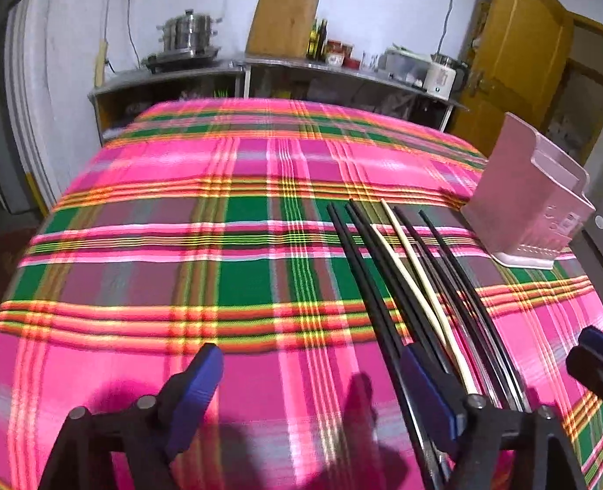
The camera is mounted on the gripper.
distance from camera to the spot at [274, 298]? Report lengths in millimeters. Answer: 165 millimeters
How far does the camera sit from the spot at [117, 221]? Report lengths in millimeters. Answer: 193 millimeters
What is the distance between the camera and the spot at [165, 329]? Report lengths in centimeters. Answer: 13.8 centimeters
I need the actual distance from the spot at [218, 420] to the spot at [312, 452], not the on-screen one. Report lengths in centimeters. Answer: 4.9 centimeters
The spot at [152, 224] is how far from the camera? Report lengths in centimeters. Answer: 19.5 centimeters
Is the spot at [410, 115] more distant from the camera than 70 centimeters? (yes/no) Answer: yes
